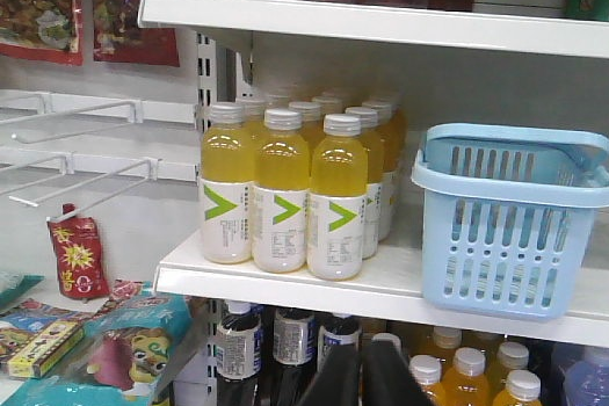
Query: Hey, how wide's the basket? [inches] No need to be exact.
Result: 6 inches
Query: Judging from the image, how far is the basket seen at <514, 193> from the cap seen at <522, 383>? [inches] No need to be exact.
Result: 11 inches
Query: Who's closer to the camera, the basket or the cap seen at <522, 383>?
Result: the basket
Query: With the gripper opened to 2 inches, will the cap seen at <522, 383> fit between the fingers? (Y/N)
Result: Y
